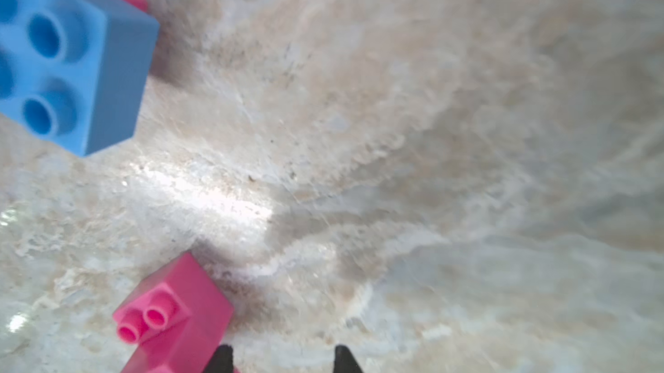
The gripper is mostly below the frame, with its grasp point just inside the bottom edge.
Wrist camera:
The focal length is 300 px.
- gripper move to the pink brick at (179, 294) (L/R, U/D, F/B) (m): left: 0.040 / up: 0.008 / forward: 0.019
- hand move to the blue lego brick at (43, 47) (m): left: 0.050 / up: 0.084 / forward: 0.004
